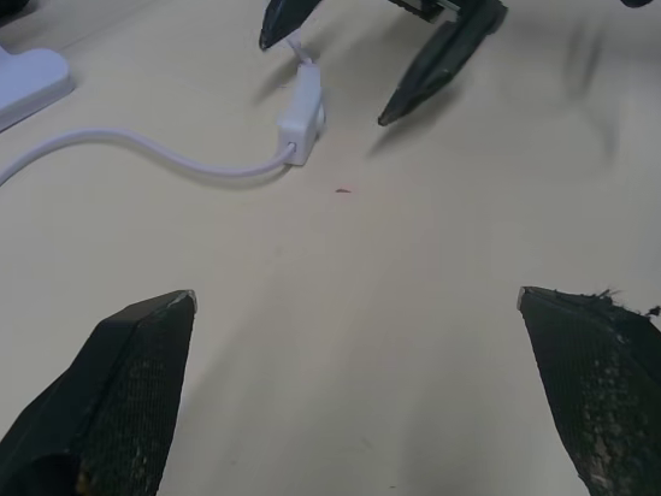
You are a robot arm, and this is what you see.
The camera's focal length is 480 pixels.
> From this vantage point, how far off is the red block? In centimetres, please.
I can't find the red block in this picture.
> From where the camera stands, is point (308, 494) or the switch closer?
Point (308, 494) is the nearer one.
> Tell me which of point (76, 99) and point (241, 170) sits nearer to the lens.
Looks like point (241, 170).
> Point (143, 448) and point (284, 479): which one is nearer to the camera?
Point (143, 448) is nearer the lens.
